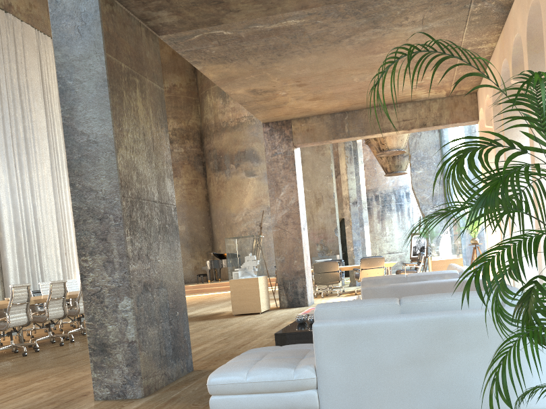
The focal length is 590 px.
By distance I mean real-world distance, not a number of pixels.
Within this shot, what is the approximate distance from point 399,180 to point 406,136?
29.7 feet

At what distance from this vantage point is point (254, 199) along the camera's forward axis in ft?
87.0

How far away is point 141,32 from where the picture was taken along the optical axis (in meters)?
5.68

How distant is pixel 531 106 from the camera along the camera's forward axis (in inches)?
86.0

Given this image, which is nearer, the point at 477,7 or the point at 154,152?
the point at 154,152

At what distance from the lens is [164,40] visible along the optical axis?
7.79 meters

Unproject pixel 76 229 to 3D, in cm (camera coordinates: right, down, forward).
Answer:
(-159, 21, 489)

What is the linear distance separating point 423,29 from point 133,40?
429 centimetres

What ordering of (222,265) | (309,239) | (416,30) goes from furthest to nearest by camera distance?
(222,265), (309,239), (416,30)

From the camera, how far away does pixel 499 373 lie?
10.4 ft

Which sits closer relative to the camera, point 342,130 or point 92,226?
point 92,226

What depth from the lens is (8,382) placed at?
612 cm

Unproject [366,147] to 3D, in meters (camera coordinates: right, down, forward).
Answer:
(3.95, -2.38, 25.54)

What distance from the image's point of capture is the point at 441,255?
92.3 feet

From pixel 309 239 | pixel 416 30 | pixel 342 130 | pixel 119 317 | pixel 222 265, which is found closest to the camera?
pixel 119 317

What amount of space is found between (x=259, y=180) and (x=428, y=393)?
2345 cm

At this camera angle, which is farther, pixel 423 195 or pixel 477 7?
pixel 423 195

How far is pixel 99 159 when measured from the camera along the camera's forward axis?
488 centimetres

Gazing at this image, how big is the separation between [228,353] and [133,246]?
2.32 metres

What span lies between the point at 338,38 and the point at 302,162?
37.0 ft

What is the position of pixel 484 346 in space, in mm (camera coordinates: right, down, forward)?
(1182, 787, 3197)

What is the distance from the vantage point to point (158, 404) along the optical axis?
172 inches

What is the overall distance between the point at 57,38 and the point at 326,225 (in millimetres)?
14676
